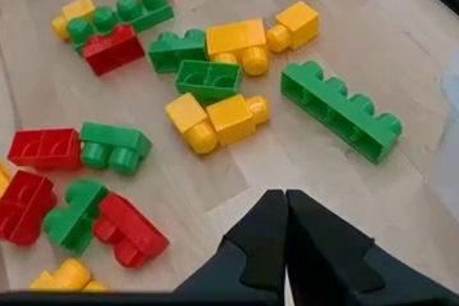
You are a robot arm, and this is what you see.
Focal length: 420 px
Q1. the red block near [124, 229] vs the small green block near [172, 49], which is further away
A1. small green block

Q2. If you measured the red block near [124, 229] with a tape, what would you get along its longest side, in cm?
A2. 6.5

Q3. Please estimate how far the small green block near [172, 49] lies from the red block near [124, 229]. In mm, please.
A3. 198

